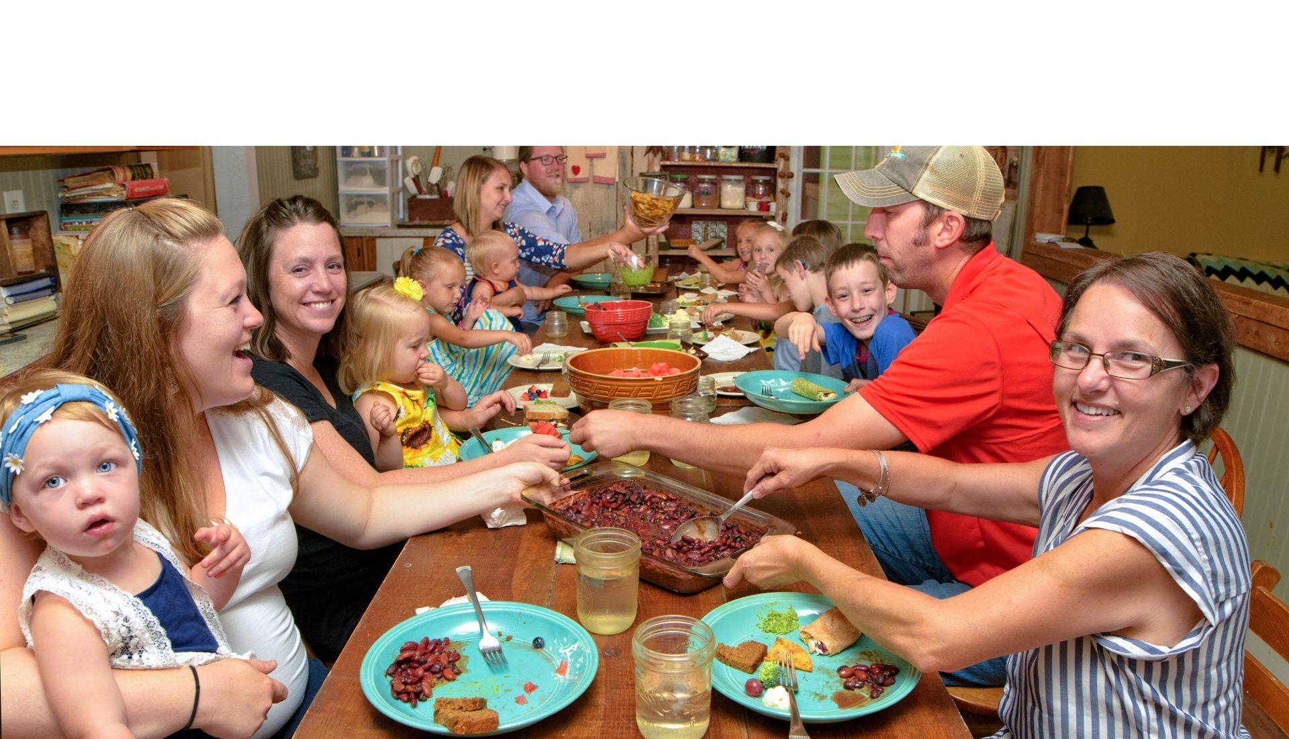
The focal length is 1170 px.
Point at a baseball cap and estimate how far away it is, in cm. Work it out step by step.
Location: (931, 179)
Endpoints: (836, 178), (1001, 181)
Size in pixels = √((1001 - 836)² + (181 - 178)²) = 165 px
Physical size ≈ 25.8 cm
Distance = focal length × physical size / size in pixels = 1170 × 25.8 / 165 = 182.9 cm
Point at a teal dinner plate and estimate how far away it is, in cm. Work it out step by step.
Location: (485, 674)
Endpoints: (358, 671), (598, 656)
Size in pixels = √((598 - 358)² + (671 - 656)²) = 240 px
Physical size ≈ 25.5 cm
Distance = focal length × physical size / size in pixels = 1170 × 25.5 / 240 = 124.3 cm
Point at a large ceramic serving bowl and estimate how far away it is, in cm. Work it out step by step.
Location: (642, 387)
Endpoints: (568, 377), (697, 374)
Size in pixels = √((697 - 568)² + (377 - 374)²) = 129 px
Physical size ≈ 22.2 cm
Distance = focal length × physical size / size in pixels = 1170 × 22.2 / 129 = 201.3 cm
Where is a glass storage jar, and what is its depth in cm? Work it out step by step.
Location: (673, 677)
Endpoints: (672, 738), (675, 615)
Size in pixels = √((675 - 672)² + (738 - 615)²) = 123 px
Physical size ≈ 11.8 cm
Distance = focal length × physical size / size in pixels = 1170 × 11.8 / 123 = 112.2 cm
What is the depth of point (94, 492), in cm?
104.7
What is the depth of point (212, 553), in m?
1.230
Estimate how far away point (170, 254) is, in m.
1.260
